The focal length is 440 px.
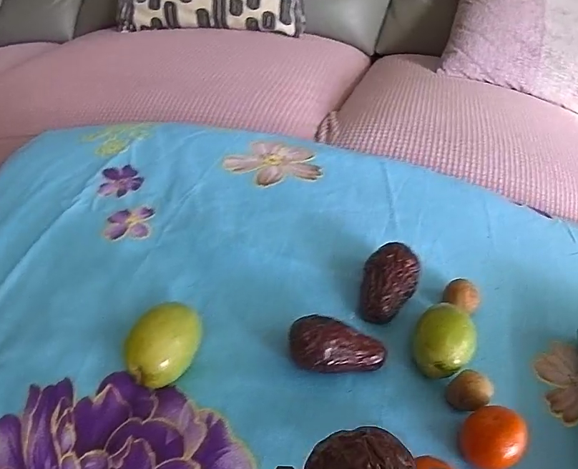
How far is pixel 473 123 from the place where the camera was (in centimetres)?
53.9

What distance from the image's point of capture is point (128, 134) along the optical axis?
43.5 centimetres

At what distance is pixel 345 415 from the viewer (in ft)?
0.709

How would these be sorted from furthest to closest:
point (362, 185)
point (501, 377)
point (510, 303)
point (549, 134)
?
point (549, 134) > point (362, 185) > point (510, 303) > point (501, 377)

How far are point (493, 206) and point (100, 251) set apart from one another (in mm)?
337

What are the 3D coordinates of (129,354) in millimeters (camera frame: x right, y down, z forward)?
(-86, 58, 216)

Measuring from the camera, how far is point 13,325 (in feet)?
0.811

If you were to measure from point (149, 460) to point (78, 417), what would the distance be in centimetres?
5.1

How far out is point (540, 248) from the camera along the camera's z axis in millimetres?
344

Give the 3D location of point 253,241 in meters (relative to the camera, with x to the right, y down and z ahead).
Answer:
(-0.025, 0.004, 0.318)

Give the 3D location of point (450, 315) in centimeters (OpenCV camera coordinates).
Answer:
(9.4, 4.5, 24.0)

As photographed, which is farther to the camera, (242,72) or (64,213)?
(242,72)

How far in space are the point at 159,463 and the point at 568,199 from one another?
1.624 feet

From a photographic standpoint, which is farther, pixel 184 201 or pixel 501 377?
pixel 184 201

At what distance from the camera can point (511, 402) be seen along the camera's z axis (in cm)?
22.6

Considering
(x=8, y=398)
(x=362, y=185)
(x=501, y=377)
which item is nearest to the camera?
(x=8, y=398)

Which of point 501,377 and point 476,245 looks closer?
point 501,377

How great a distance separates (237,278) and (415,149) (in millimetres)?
296

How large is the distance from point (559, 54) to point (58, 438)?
87.1cm

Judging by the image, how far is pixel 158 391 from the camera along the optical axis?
22.2cm

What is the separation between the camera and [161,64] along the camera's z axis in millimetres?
639

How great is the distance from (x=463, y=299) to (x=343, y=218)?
118 millimetres

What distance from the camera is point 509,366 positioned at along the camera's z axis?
0.811 ft
